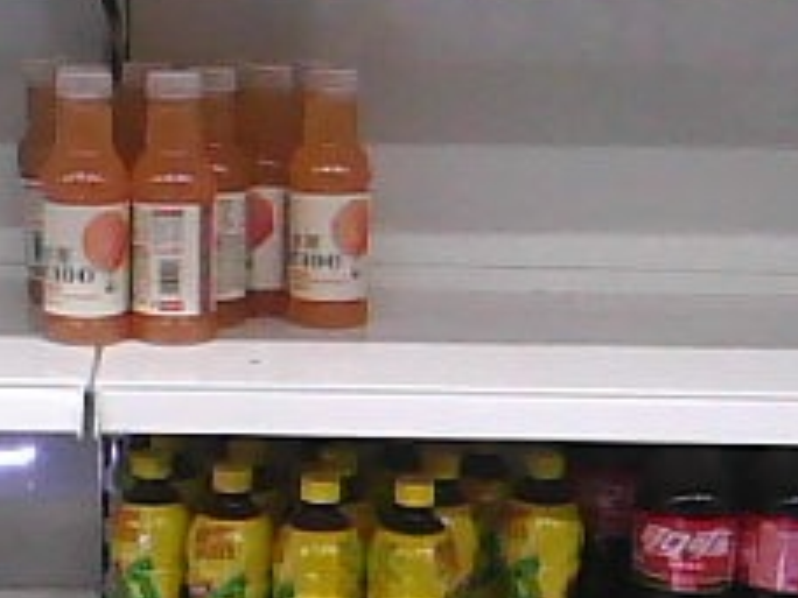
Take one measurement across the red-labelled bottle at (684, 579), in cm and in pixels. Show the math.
Actual size ≈ 6.3 cm
Edge pixels: (634, 575), (732, 583)
Size in the image = √((732 - 634)² + (583 - 575)²) = 98 px
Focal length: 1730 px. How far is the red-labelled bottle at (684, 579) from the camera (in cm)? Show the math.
Depth = focal length × actual size / size in the image = 1730 × 6.3 / 98 = 111.2 cm
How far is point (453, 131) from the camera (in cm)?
145.2
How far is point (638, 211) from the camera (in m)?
1.466
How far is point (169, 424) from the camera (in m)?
1.153
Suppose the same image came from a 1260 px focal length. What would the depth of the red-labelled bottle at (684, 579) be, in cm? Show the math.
Depth = focal length × actual size / size in the image = 1260 × 6.3 / 98 = 81.0 cm
